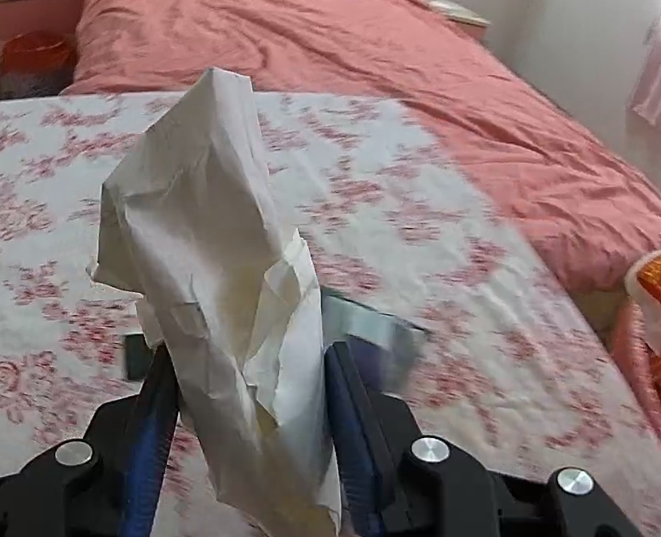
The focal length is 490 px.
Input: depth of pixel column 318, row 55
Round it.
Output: About 130 centimetres.
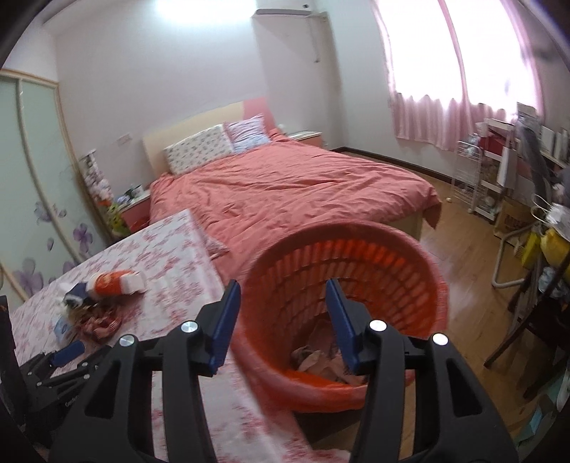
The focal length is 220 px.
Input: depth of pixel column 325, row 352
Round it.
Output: About 39 centimetres.
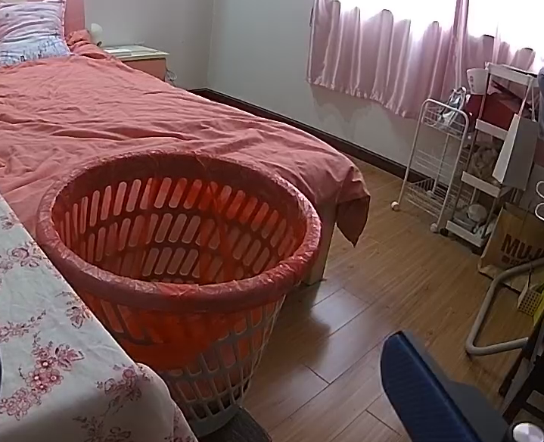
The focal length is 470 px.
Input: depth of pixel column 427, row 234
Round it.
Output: About 209 centimetres.
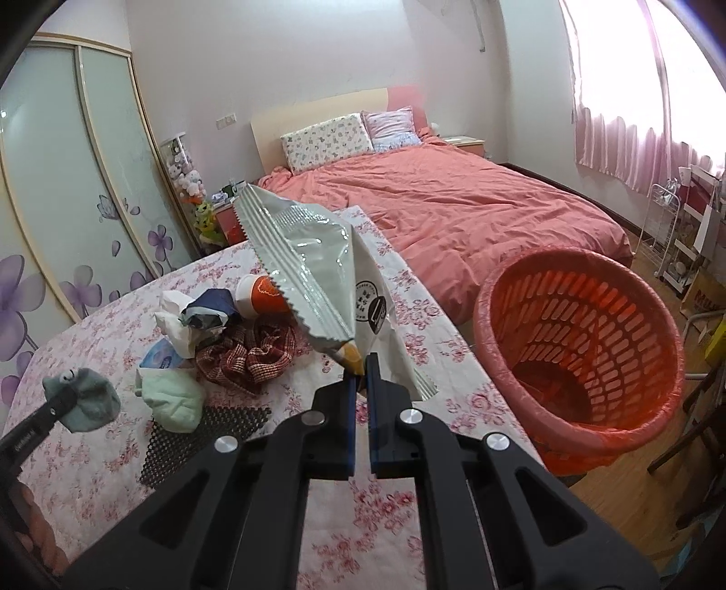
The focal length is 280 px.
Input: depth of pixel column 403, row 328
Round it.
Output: About 26 centimetres.
